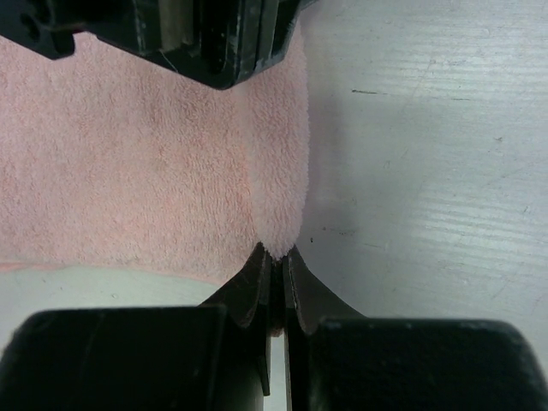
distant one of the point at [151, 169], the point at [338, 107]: The point at [151, 169].
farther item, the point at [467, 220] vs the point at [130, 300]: The point at [130, 300].
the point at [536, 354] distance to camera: 13.5 centimetres.
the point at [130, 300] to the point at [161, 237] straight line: 5.8 centimetres.
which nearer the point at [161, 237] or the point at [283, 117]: The point at [283, 117].
